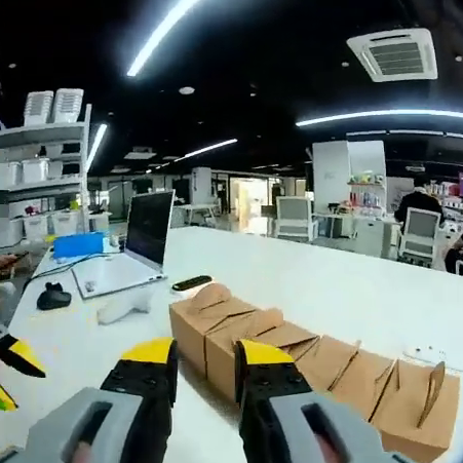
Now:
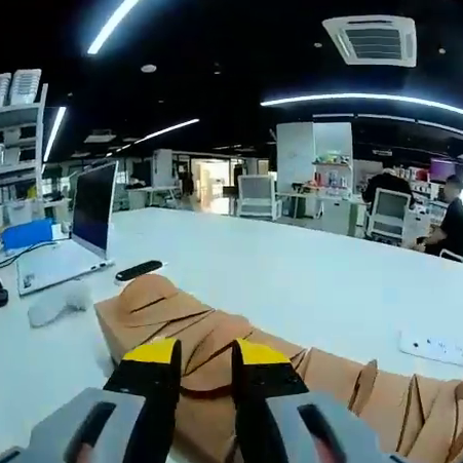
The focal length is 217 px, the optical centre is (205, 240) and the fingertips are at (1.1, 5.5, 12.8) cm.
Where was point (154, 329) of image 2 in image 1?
[215, 322]
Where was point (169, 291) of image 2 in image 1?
[227, 296]
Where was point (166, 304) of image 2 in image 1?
[226, 305]
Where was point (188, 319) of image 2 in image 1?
[241, 315]
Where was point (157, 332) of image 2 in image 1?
[215, 326]
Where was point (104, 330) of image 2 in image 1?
[175, 326]
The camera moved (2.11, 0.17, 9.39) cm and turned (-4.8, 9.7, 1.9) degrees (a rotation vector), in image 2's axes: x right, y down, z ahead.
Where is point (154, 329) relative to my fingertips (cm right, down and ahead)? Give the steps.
In image 1: (215, 322)
Lens distortion: too large to triangulate
Depth ≈ 17.6 cm
Right of the camera ≈ -4.5 cm
Down from the camera ≈ 7.8 cm
From the fingertips = (right, down, depth) − fingertips = (-4.5, 7.8, 17.6) − (1.1, 5.5, 12.8) = (-5.6, 2.3, 4.8) cm
Would the fingertips close on that exact spot? no
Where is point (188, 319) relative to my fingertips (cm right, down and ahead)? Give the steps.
In image 1: (241, 315)
Lens distortion: small
With the camera's turn undone = (241, 315) rotated by (4.8, -9.7, -1.9) degrees = (206, 294)
Disparity in y = 294 − 319 = -25 px
Pixels from centre = 294 − 240 = 54 px
Depth = (focal length × move down − pixels from centre × move ahead) / disparity = (217 × 0.17 − 54 × 9.39) / (-25) = (36.89 − 507.06) / (-25) = -470.17 / (-25) = 18.8 cm
Right of the camera ≈ -1.6 cm
Down from the camera ≈ 7.3 cm
From the fingertips = (right, down, depth) − fingertips = (-1.6, 7.3, 18.8) − (1.1, 5.5, 12.8) = (-2.7, 1.8, 6.0) cm
Would the fingertips close on that exact spot? no
